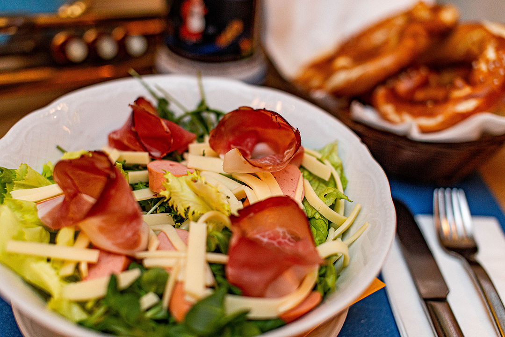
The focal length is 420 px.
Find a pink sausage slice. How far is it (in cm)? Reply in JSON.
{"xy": [107, 265], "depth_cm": 25.3}
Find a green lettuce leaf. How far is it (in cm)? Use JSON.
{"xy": [194, 196], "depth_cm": 29.0}
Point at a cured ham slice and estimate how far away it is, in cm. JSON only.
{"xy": [98, 204], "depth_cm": 25.3}
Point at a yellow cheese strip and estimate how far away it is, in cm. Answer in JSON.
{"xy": [52, 251], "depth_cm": 24.6}
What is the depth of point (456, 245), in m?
0.393
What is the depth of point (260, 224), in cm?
26.5
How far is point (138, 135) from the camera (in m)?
0.345
